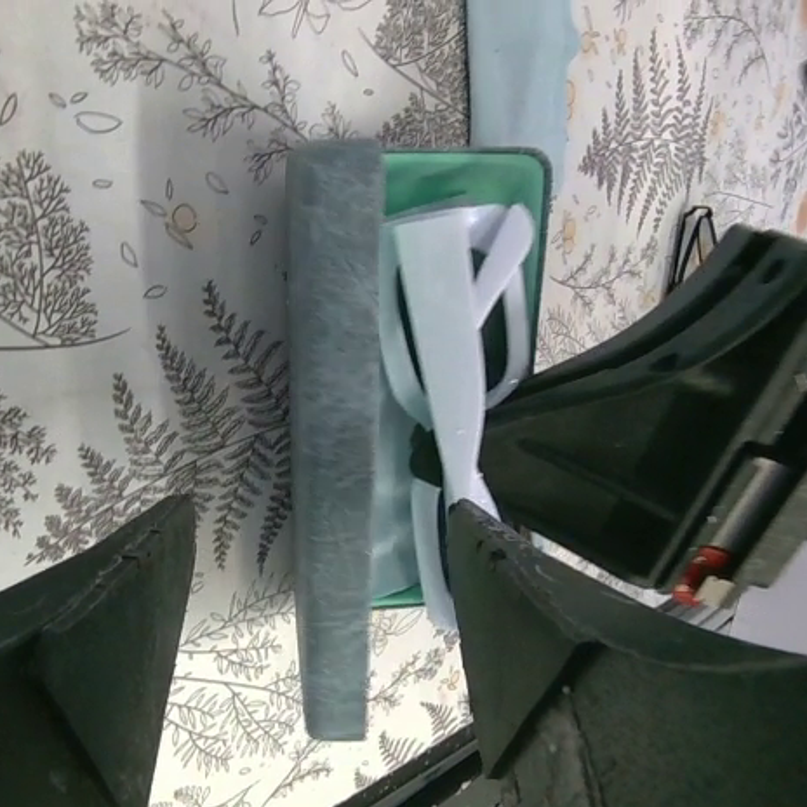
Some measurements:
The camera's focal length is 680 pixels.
| the light blue cloth seen at (522,42) left/right of gripper | right |
| remaining gripper advance to the light blue cloth seen at (522,42) | 20.0 centimetres |
